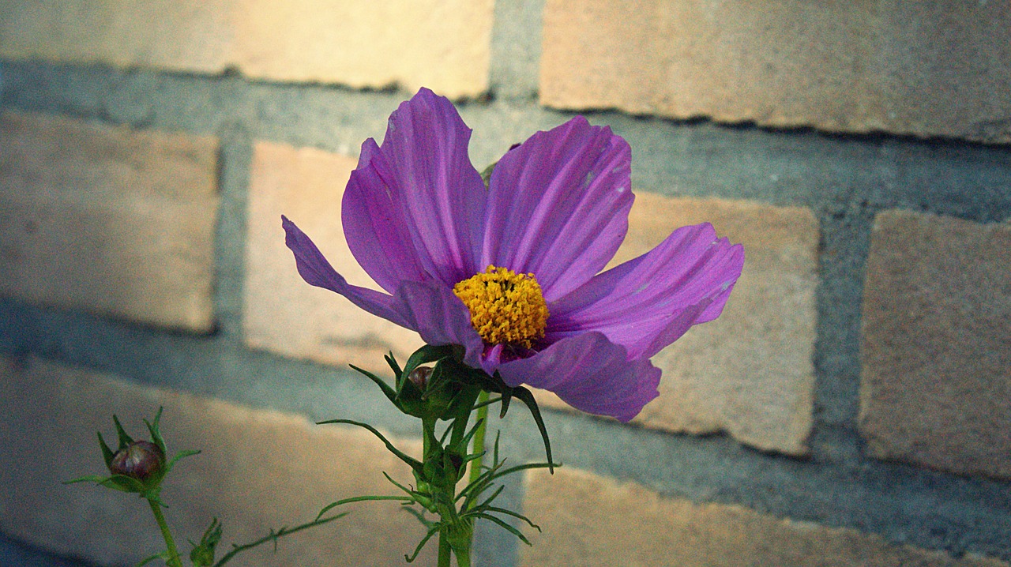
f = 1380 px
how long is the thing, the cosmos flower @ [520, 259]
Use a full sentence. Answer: Judging from the image, the cosmos flower @ [520, 259] is about 0.076 m long.
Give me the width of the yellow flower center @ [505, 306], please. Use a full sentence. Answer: The width across the yellow flower center @ [505, 306] works out to 0.016 m.
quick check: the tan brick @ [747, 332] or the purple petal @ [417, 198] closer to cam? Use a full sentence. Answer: Of the tan brick @ [747, 332] and the purple petal @ [417, 198], the one in front from the camera's view is the purple petal.
